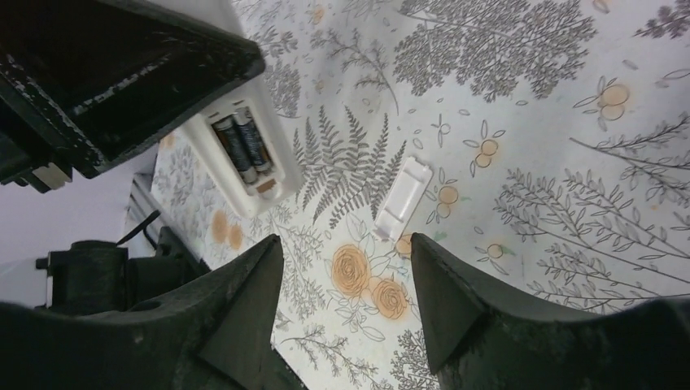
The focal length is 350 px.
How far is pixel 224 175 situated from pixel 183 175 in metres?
0.36

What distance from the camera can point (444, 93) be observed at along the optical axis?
222 mm

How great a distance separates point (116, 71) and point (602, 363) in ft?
0.51

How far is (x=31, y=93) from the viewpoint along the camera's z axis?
0.11m

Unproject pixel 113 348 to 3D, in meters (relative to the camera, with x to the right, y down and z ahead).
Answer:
(-0.032, 0.020, 0.047)

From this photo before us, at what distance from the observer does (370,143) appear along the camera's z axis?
0.26 m

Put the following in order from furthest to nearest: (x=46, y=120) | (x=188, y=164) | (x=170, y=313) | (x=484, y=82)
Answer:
(x=188, y=164) > (x=484, y=82) > (x=46, y=120) > (x=170, y=313)

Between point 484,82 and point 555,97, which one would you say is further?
point 484,82

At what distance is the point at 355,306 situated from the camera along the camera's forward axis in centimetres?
26.3

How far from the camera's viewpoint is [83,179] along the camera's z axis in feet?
2.04

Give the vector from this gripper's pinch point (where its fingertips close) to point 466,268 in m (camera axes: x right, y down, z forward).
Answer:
(0.035, 0.002, -0.047)

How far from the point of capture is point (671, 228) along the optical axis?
145 mm

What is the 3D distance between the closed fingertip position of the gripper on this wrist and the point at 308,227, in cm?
16.0

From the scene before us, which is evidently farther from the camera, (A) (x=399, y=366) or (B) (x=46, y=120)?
(A) (x=399, y=366)

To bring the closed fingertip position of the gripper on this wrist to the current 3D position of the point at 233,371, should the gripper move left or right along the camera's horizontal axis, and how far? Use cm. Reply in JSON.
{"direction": "left", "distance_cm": 2.7}

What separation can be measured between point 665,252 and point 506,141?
8.5cm

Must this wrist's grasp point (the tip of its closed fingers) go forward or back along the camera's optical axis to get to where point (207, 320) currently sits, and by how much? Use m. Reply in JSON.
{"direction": "back", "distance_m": 0.078}

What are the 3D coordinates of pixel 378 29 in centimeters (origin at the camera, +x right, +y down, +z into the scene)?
(2.3, -12.7, 26.2)

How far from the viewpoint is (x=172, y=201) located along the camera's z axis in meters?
0.53

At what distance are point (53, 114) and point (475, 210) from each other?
195 millimetres

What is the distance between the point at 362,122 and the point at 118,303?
0.33m

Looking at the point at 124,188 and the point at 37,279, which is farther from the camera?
the point at 124,188

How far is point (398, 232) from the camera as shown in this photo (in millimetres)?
238

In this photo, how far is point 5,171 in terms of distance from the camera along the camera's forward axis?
11.1 centimetres

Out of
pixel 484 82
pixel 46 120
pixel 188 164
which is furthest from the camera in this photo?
pixel 188 164

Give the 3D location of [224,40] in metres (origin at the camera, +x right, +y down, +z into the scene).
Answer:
(-0.051, -0.065, 0.144)

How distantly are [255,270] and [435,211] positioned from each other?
0.14 meters
